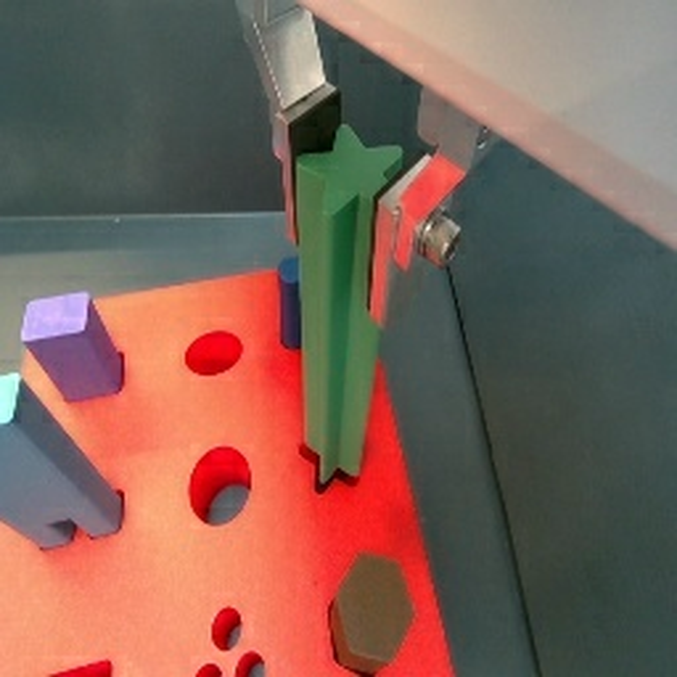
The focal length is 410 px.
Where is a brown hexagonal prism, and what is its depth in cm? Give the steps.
Pixel: (374, 609)
Opposite edges: (337, 598), (406, 632)
Size in pixels = √((406 − 337)² + (632 − 598)²) = 77 px
True size ≈ 2.9 cm
Distance from the camera = focal length × true size / size in pixels = 410 × 2.9 / 77 = 15.4 cm
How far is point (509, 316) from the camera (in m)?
0.32
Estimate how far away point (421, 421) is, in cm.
31.5
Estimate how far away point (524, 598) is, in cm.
25.8
